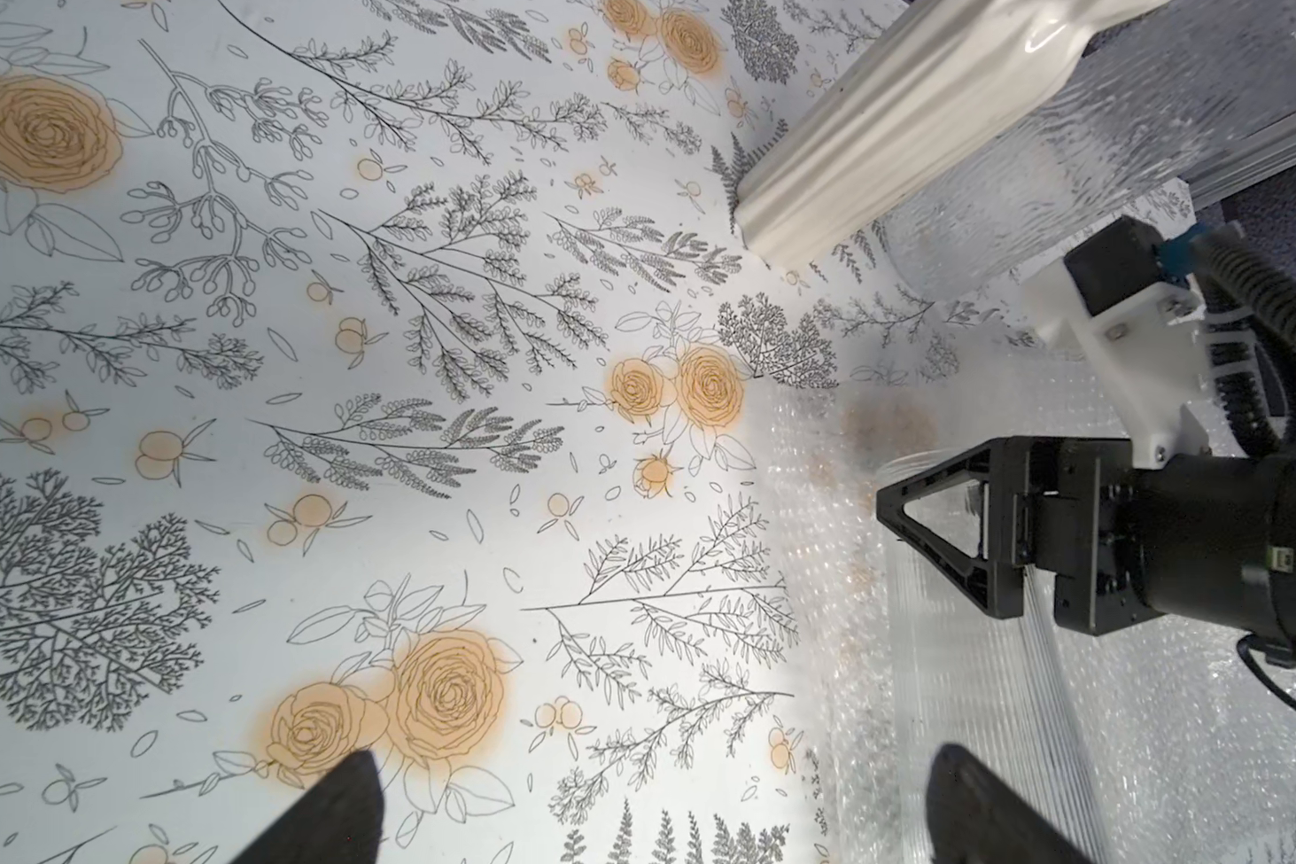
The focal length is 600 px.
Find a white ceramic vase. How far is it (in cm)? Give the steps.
Position in the image: (984, 45)
Opposite edges: (902, 15), (997, 133)
Apparent size = sqrt((997 - 902)**2 + (133 - 15)**2) = 151 px
Real size ~ 5.6 cm
Depth = focal length * real size / apparent size = 600 * 5.6 / 151 = 22.3 cm
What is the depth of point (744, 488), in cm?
29.4
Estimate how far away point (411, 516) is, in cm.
22.1
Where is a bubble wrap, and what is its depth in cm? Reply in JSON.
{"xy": [1131, 728], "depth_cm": 40.0}
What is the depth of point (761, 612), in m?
0.284
